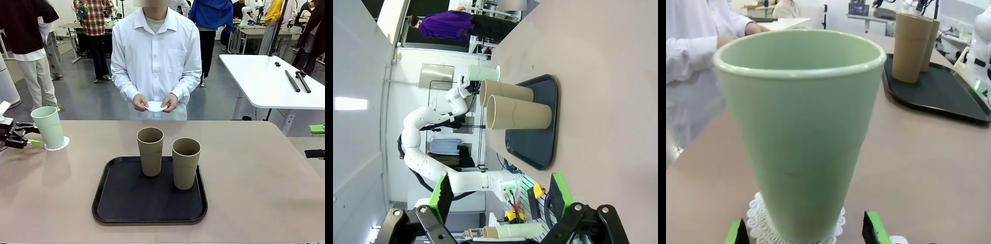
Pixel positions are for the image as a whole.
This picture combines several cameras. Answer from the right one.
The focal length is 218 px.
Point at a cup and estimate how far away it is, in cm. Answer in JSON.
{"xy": [800, 126], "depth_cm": 8.6}
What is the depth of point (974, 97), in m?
0.43
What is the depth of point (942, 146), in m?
0.29
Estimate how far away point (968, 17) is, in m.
1.58
